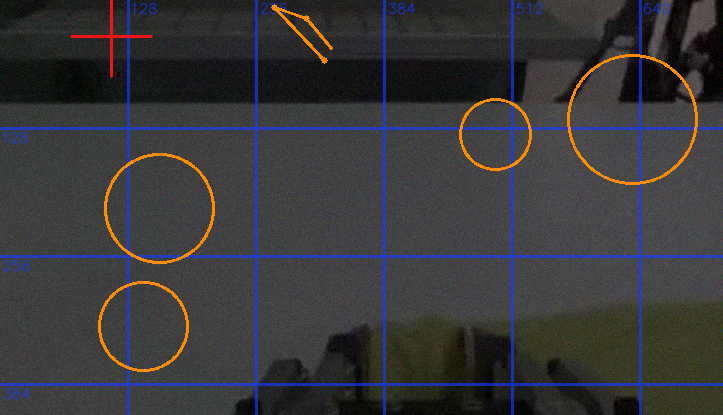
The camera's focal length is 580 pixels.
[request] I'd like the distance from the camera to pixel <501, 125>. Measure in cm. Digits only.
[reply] 42.4
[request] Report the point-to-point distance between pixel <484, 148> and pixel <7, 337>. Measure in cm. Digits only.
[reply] 29.0
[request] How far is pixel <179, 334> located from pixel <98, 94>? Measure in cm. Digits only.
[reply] 110.3
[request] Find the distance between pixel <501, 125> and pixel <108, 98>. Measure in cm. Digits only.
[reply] 100.6
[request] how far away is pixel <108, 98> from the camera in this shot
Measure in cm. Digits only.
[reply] 119.7
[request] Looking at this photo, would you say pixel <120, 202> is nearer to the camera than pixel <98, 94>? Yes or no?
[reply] Yes
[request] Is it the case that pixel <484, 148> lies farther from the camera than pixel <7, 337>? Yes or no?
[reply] Yes
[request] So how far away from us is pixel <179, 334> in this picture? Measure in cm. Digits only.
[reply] 23.2
